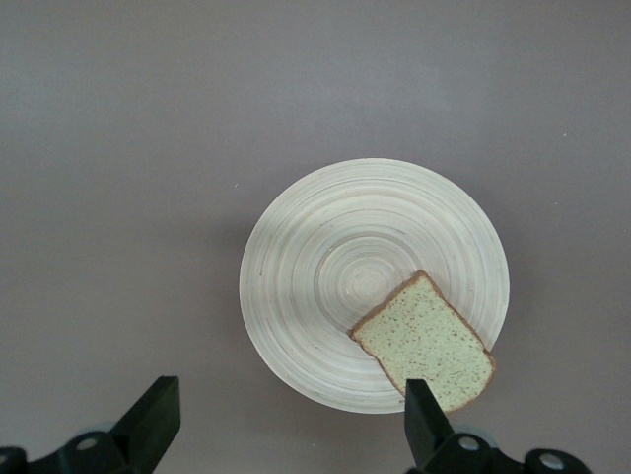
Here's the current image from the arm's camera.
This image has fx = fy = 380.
What would you say the width of the bread located at [417, 336] is?
Answer: About 14.0 cm.
